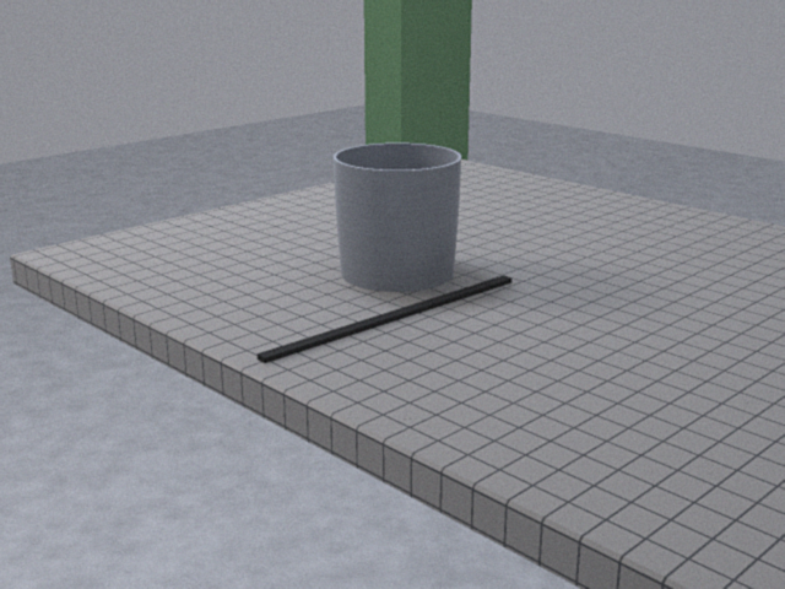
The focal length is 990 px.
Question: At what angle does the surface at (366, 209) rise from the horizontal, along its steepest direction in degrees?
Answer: ~88°

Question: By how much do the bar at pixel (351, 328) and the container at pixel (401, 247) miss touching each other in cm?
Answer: ~2.5 centimetres

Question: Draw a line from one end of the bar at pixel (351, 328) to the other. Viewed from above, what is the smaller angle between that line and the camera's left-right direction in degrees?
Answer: ~41°

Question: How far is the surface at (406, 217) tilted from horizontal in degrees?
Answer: ~88°

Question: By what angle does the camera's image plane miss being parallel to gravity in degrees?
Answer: ~20°

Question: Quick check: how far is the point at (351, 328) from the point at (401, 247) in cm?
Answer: ~9.9 centimetres

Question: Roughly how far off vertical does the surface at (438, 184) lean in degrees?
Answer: ~1°

